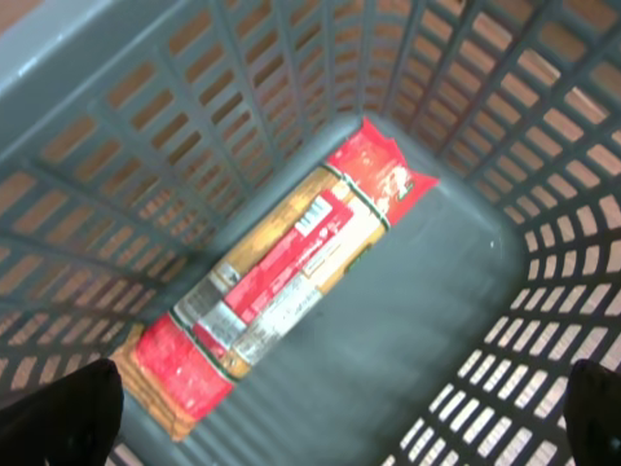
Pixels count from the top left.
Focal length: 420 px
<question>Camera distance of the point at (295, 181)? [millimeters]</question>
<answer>390</answer>
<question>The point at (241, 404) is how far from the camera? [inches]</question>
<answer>14.1</answer>
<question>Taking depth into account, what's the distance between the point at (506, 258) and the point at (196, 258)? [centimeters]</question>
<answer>27.6</answer>
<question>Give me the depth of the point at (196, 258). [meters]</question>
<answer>0.372</answer>
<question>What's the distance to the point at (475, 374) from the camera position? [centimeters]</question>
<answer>31.1</answer>
